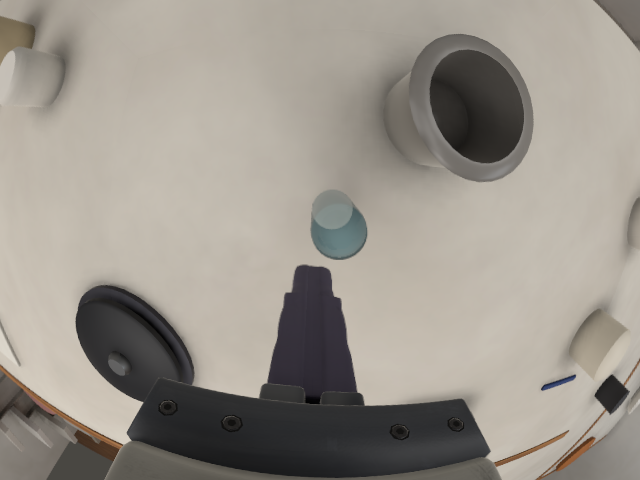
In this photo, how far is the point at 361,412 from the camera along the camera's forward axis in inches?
2.10

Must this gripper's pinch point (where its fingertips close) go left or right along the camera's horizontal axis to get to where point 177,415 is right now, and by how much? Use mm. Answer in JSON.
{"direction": "left", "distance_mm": 26}

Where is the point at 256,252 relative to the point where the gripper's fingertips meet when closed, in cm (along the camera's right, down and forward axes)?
(-5.4, -1.2, 8.1)

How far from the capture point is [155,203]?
0.230 meters

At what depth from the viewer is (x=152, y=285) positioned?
0.257 m

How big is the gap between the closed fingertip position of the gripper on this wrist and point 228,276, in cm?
12.3

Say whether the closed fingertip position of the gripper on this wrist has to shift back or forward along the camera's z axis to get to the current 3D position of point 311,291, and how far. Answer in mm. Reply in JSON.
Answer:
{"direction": "back", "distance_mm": 35}

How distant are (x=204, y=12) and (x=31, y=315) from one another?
1.884ft

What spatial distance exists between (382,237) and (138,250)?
254 mm

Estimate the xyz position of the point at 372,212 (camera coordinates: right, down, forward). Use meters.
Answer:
(0.047, -0.025, 0.237)

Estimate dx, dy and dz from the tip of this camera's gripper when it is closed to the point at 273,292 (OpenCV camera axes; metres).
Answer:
(-0.041, 0.028, 0.093)

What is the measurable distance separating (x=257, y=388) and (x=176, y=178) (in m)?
0.267

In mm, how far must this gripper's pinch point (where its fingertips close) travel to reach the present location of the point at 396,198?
117

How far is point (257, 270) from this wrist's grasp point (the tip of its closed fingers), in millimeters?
102

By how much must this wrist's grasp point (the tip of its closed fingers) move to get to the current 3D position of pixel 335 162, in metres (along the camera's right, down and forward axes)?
(0.018, -0.090, 0.057)

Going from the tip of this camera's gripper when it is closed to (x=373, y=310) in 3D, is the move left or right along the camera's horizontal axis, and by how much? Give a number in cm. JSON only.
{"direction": "right", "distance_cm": 6.0}

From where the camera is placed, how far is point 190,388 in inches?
2.06

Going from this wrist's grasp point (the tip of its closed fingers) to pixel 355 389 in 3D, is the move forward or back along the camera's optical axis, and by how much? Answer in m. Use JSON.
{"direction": "back", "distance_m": 0.094}

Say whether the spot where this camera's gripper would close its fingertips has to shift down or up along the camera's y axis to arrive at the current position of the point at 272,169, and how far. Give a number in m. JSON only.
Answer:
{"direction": "up", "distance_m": 0.085}

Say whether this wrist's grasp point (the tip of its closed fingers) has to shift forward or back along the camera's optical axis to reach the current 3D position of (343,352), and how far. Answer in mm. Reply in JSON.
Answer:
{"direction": "back", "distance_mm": 77}
